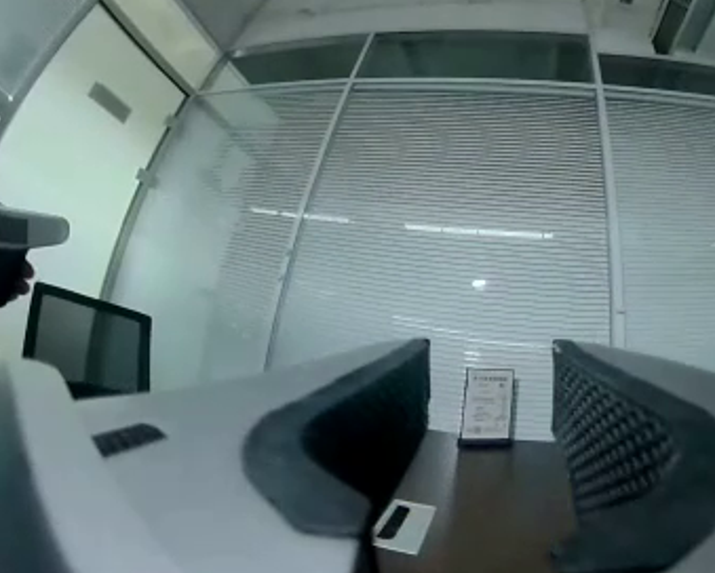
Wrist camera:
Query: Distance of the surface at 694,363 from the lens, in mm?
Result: ~714 mm
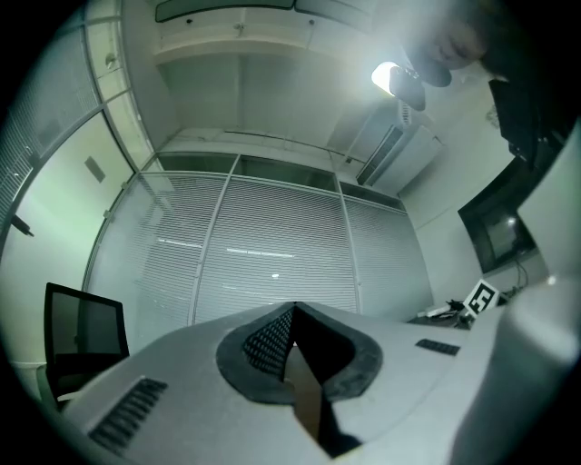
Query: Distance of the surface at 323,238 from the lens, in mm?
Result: ~1249 mm
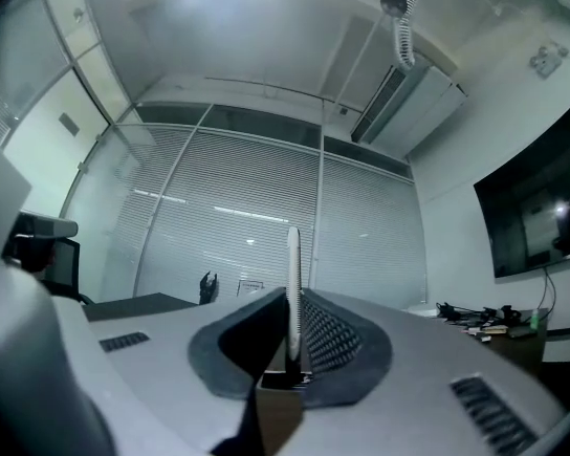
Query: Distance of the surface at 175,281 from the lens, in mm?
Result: ~968 mm
